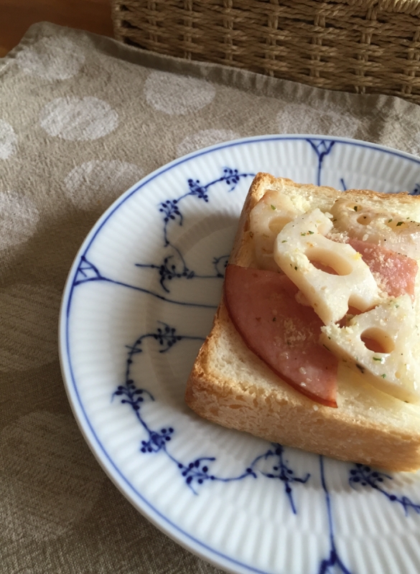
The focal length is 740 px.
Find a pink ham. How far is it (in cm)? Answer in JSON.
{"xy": [281, 331], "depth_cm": 28.0}
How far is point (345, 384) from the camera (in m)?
0.28
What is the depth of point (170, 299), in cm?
32.1
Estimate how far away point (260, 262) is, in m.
0.31
